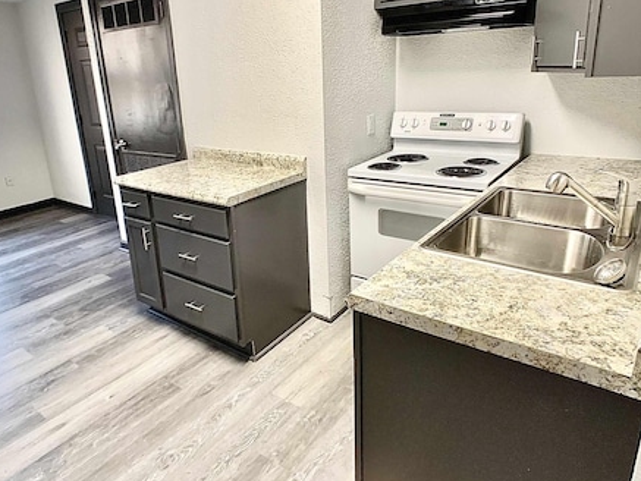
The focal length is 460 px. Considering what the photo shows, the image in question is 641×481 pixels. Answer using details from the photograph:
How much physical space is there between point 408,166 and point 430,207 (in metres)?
0.31

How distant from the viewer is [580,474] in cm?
98

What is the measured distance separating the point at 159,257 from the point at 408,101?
1.76 meters

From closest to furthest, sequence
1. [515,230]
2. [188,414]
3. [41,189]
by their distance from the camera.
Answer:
[515,230]
[188,414]
[41,189]

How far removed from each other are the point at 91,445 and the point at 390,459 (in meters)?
1.32

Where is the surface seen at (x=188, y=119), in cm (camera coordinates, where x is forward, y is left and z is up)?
(295, 88, 80)

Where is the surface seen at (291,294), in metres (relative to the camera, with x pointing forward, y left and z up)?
(2.59, 0.17, -0.29)

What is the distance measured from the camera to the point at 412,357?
1098 millimetres

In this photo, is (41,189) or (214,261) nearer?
(214,261)

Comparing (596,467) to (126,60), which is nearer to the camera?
(596,467)

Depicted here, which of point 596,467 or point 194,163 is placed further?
point 194,163

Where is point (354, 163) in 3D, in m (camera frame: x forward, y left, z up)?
(2.61, -0.18, 0.44)

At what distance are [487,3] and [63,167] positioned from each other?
14.8ft

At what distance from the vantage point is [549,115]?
2.49 meters

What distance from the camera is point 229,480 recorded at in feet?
5.64

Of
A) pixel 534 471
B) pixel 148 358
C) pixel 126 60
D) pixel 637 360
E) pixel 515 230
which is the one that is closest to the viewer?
pixel 637 360

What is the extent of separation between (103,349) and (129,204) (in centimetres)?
82

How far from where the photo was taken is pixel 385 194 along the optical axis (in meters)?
2.38

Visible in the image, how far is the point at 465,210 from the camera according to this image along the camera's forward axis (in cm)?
163

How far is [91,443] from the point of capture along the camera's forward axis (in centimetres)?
188

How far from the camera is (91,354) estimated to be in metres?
2.45

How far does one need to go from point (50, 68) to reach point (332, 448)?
4.56 m

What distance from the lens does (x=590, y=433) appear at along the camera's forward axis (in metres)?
0.94
